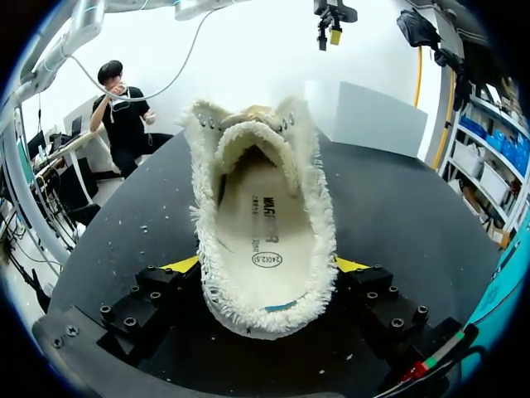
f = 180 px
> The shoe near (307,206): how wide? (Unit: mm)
72
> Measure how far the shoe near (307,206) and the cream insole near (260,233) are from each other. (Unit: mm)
37
